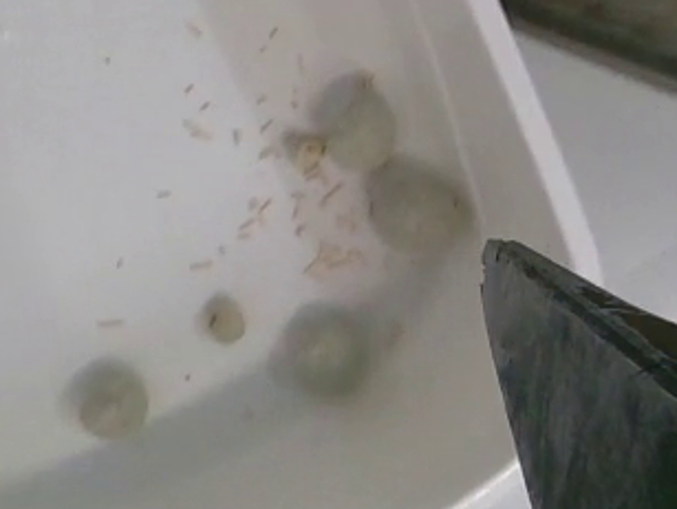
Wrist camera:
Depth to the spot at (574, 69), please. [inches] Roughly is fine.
15 in

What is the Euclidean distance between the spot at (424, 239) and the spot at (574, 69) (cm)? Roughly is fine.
10 cm

